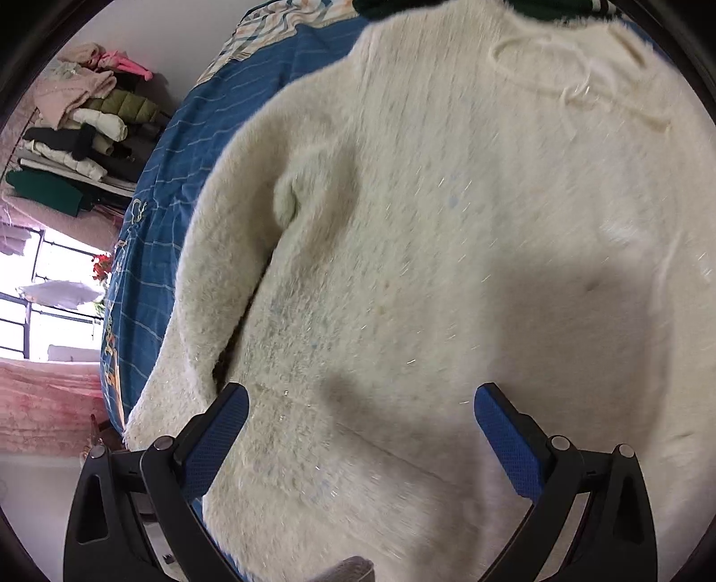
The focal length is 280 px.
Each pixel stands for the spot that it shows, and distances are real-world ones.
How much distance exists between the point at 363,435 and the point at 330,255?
114mm

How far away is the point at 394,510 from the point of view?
0.125m

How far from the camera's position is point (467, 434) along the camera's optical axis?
12.4 centimetres

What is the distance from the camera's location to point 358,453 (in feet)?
0.469

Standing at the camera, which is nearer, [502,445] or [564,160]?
[502,445]

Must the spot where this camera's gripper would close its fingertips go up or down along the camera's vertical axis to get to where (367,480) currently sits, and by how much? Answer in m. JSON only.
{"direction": "down", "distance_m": 0.069}

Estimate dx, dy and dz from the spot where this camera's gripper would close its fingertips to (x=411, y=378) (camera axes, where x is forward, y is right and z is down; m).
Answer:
(0.015, 0.028, 0.007)

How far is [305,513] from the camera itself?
138 mm

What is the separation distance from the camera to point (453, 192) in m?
0.155

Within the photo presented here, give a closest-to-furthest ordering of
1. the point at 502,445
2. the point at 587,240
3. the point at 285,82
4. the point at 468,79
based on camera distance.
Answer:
the point at 502,445, the point at 587,240, the point at 468,79, the point at 285,82

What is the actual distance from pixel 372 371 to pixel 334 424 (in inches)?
1.60

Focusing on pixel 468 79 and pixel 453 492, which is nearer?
pixel 453 492

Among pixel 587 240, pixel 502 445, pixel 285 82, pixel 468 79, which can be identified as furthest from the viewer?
pixel 285 82

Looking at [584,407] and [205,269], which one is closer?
[584,407]

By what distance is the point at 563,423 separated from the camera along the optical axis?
0.100 metres

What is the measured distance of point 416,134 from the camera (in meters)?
0.168

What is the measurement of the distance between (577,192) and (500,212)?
59mm

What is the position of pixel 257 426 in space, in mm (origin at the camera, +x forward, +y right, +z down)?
(168, -73, 86)

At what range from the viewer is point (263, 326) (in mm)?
181

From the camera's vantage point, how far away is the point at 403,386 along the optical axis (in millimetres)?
146

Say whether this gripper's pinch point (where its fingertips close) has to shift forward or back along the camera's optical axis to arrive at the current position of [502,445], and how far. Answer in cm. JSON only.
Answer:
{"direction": "back", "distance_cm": 4.8}

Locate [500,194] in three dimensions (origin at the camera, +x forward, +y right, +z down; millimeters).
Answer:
(143, 86, -67)

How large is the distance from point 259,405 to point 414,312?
0.401 feet

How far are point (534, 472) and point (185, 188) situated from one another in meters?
0.457

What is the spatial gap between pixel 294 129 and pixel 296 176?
0.159 ft

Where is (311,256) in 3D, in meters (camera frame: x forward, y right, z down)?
(0.179, -0.033, -0.031)

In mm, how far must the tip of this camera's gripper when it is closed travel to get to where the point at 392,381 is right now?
27
